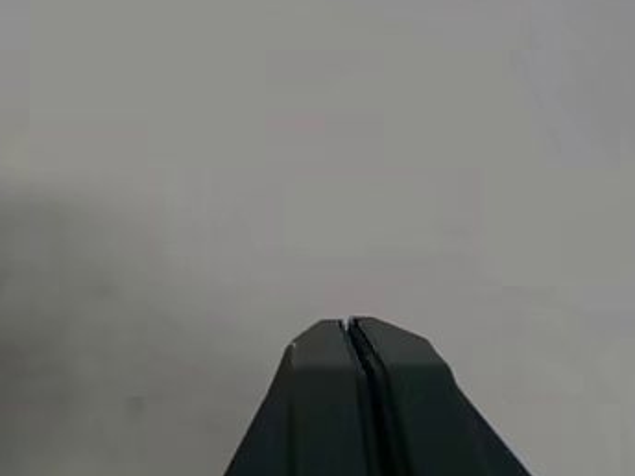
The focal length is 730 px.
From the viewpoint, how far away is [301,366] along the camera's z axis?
7.7 cm

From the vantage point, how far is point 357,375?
0.251 ft

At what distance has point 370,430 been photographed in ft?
0.236

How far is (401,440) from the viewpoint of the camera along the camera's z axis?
0.068m

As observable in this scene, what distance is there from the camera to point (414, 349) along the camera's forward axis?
81 mm

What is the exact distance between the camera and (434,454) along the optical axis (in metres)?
0.067
